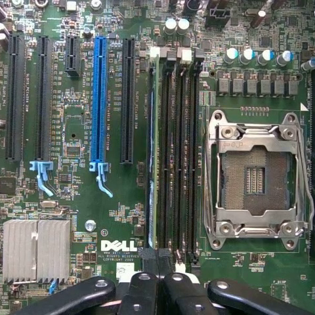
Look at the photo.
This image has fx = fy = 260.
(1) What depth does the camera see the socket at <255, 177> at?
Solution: 7.7 in
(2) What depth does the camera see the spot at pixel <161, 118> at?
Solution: 7.6 in
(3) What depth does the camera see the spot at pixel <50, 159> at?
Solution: 7.3 in
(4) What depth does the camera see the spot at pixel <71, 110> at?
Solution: 7.4 in
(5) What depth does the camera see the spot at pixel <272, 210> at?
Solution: 7.7 in
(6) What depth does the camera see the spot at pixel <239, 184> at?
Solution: 7.6 in
